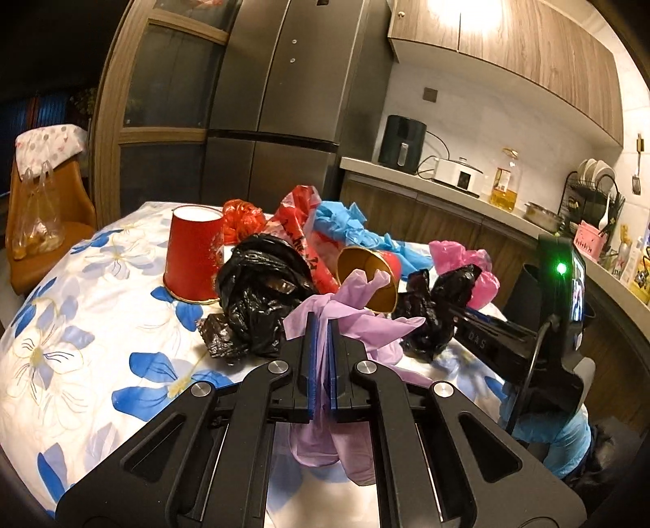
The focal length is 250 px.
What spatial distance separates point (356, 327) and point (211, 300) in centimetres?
16.7

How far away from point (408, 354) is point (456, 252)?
15.4cm

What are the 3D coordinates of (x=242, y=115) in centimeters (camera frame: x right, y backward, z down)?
(-36.7, -96.5, -66.2)

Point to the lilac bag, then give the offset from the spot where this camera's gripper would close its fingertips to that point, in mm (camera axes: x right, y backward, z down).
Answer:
(358, 321), offset (19, 2, -2)

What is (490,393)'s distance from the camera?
0.645ft

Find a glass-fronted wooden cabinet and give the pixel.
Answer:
(163, 94)

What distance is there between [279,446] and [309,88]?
1051mm

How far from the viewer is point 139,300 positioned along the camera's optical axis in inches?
7.77

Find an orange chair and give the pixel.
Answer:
(77, 196)

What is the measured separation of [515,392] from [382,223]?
0.951 metres

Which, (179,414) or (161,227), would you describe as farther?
(161,227)

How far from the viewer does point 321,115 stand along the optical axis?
838mm

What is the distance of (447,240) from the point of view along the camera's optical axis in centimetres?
92.9

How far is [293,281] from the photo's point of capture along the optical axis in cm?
19.2

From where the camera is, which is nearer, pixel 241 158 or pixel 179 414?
pixel 179 414

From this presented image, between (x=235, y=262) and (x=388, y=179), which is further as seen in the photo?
(x=388, y=179)

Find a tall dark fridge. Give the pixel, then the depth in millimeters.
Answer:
(280,94), 862 millimeters

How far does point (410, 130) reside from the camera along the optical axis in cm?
111.7

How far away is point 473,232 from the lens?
87.6 centimetres

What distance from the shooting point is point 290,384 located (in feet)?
0.254

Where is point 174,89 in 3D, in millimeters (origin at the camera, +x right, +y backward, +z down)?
(-725, -843, -832)
